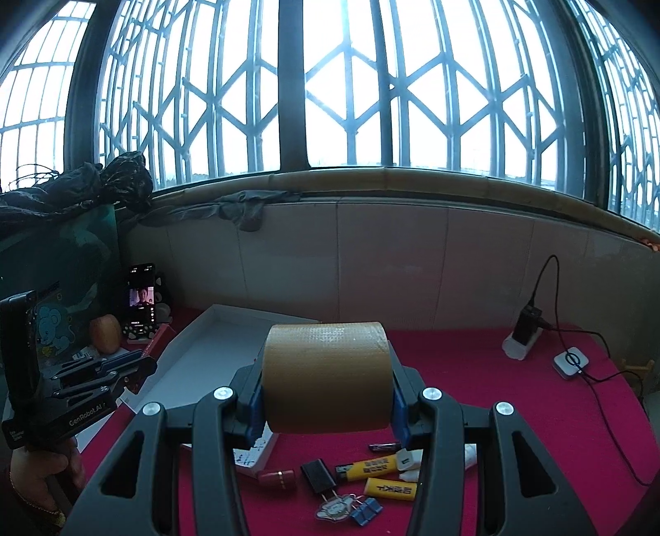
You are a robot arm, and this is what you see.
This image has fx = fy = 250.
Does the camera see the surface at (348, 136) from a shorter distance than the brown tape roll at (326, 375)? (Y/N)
N.

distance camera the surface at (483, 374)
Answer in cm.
About 35.2 cm.

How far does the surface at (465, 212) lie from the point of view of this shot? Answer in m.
About 0.390 m.

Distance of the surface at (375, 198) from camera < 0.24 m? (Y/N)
N.

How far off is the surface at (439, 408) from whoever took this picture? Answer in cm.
About 6.5 cm.

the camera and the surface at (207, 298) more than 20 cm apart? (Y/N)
Y.

